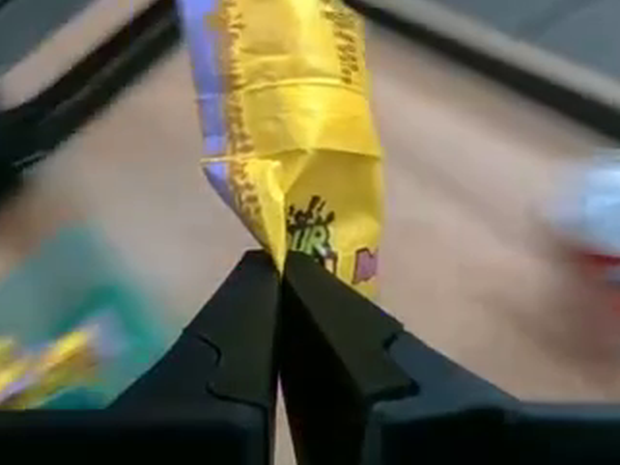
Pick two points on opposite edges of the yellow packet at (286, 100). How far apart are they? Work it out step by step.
Real size ~ 3.2 cm
Edge pixels: (200, 114), (370, 88)
Apparent size = sqrt((370 - 200)**2 + (114 - 88)**2) = 172 px
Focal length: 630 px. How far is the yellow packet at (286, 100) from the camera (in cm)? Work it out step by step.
Depth = focal length * real size / apparent size = 630 * 3.2 / 172 = 11.7 cm
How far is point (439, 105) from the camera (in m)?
0.49
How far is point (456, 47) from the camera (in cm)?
50.5
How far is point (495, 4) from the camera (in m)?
1.72
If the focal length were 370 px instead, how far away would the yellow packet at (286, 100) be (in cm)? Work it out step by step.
Depth = focal length * real size / apparent size = 370 * 3.2 / 172 = 6.9 cm
